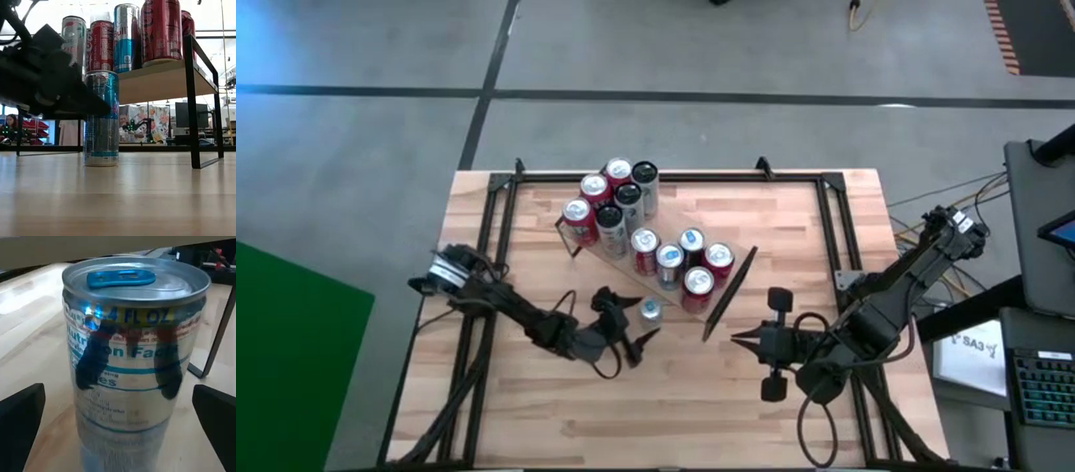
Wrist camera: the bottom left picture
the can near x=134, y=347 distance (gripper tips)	4.9 cm
